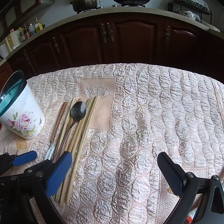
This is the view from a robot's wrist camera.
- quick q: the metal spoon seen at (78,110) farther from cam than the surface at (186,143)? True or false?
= True
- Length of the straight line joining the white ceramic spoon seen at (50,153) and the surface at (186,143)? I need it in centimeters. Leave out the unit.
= 27.2
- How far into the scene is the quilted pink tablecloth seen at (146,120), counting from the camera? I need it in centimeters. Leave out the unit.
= 20.2
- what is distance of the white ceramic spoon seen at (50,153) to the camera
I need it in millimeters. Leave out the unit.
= 178
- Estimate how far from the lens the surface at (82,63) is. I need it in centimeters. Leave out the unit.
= 81.4
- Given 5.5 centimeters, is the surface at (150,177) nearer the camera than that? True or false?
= False
